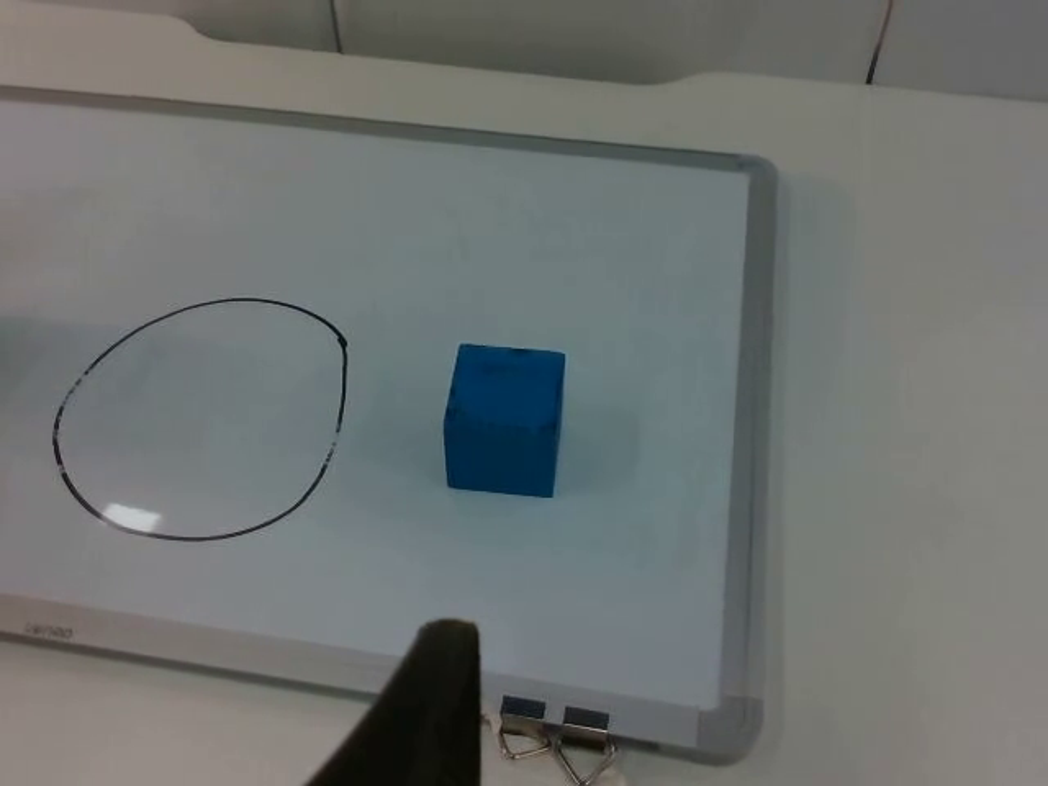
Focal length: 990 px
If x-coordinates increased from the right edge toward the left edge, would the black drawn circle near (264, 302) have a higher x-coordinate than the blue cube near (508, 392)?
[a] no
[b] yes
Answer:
[b]
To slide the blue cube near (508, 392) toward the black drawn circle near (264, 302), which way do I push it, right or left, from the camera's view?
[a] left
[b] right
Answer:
[a]
